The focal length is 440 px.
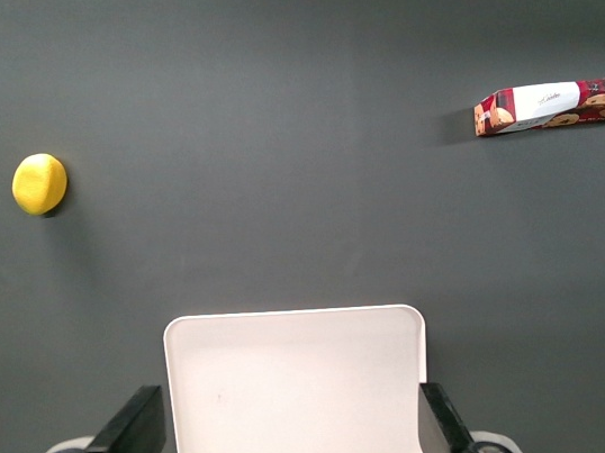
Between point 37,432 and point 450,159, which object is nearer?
point 450,159

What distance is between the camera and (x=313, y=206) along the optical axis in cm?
60.3

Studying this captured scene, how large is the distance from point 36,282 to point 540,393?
0.744 m

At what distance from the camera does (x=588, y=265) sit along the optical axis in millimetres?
583

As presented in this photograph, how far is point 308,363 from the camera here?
2.078ft

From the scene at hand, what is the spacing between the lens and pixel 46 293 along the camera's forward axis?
64.2 cm

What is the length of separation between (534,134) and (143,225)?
1.808 feet

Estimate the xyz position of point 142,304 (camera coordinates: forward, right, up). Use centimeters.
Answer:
(63.8, -23.2, -11.3)

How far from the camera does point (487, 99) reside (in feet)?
1.759

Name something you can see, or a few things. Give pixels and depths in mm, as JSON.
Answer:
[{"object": "tray", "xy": [296, 354], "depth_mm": 633}]

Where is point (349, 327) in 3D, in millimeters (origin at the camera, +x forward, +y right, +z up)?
(622, 68, -146)

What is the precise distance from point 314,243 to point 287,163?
115 mm

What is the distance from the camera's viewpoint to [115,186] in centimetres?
62.1

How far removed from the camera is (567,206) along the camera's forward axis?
58.1cm

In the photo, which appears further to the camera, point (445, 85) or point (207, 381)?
point (207, 381)

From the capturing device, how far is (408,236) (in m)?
0.597

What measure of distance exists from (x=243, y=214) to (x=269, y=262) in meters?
0.077
